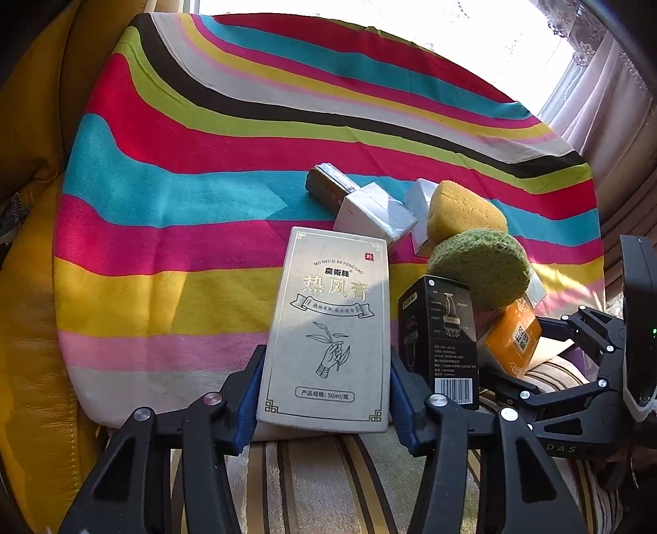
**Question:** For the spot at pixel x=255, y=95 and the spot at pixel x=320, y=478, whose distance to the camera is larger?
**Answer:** The spot at pixel x=255, y=95.

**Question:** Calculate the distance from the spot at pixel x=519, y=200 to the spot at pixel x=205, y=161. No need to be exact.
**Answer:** 468 mm.

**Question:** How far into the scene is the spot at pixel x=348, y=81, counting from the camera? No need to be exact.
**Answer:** 371 mm.

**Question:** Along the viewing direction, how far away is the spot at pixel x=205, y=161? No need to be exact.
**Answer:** 203 mm.

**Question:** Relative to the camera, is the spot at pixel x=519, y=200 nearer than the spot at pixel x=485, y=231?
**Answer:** Nope.

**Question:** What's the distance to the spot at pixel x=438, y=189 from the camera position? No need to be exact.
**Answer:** 155 mm.

